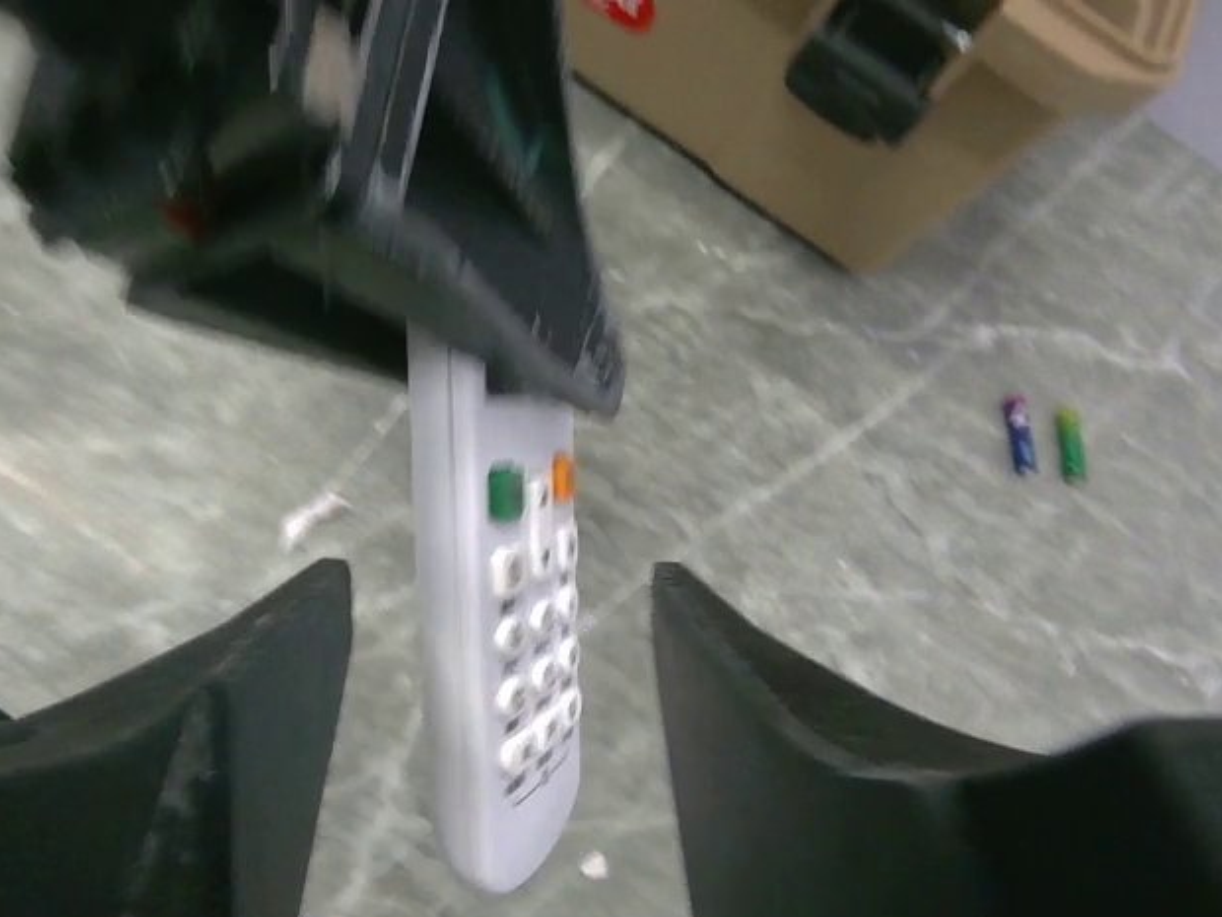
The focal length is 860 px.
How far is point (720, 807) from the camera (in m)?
0.092
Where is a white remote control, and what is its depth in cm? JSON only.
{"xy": [493, 482], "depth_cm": 14.7}
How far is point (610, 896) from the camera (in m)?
0.328
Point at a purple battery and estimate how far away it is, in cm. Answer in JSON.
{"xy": [1021, 444], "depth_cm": 45.6}
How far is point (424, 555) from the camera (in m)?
0.146
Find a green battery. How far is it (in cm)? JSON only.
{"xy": [1069, 423], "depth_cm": 47.1}
